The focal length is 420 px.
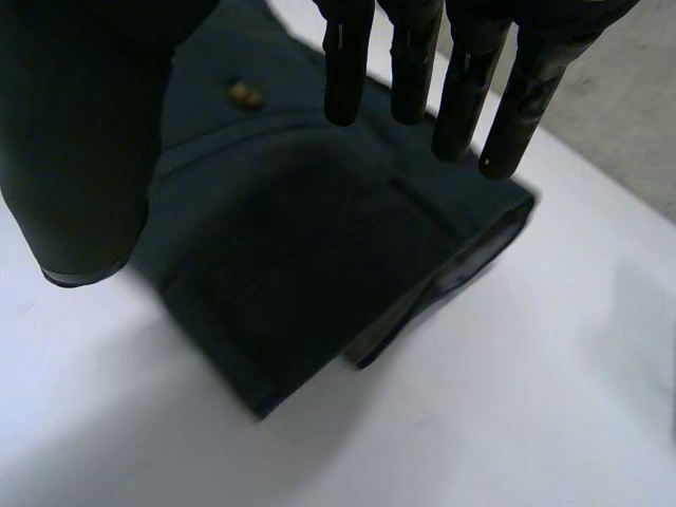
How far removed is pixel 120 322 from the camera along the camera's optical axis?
0.16 m

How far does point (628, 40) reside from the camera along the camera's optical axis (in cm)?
51.4

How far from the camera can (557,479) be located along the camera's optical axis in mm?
188

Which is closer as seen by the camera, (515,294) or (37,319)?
(37,319)

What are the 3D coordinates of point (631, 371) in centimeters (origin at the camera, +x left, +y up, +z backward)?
(-19.3, -7.9, -26.8)

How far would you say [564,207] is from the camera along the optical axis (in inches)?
16.37

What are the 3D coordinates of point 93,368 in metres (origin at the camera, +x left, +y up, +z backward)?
(0.083, -0.041, -0.142)

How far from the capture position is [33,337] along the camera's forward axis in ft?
0.46

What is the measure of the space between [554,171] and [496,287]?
11.20 inches

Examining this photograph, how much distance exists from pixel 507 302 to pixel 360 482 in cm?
16.1

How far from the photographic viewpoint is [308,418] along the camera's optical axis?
0.527 ft

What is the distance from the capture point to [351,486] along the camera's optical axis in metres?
0.15

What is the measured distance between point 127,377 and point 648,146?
65.0cm

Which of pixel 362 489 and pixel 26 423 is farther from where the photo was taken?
pixel 362 489

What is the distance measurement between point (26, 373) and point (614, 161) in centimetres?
67.1

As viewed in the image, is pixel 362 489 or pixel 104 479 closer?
pixel 104 479

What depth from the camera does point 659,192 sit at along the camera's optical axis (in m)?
0.55
